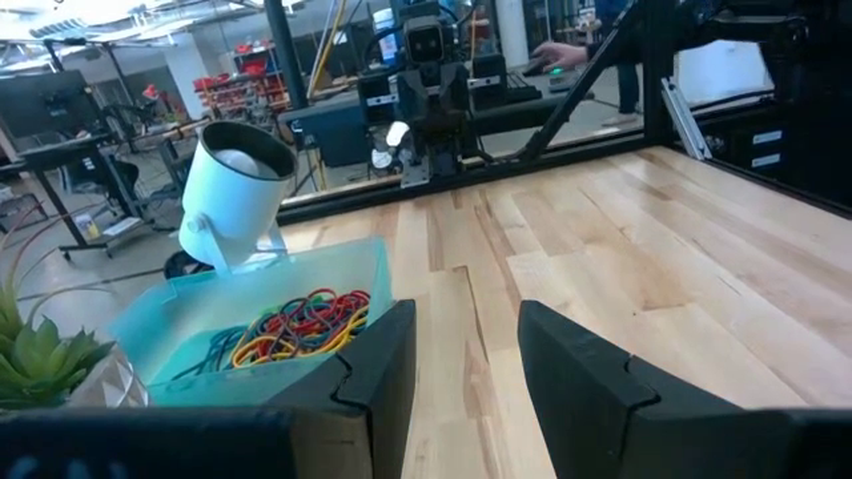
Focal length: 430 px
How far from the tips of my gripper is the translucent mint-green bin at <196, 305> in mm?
379

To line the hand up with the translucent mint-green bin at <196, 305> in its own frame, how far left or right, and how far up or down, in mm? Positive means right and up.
(-233, -139)

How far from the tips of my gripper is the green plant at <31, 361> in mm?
204

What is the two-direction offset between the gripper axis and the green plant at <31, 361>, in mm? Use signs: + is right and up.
(-186, -57)

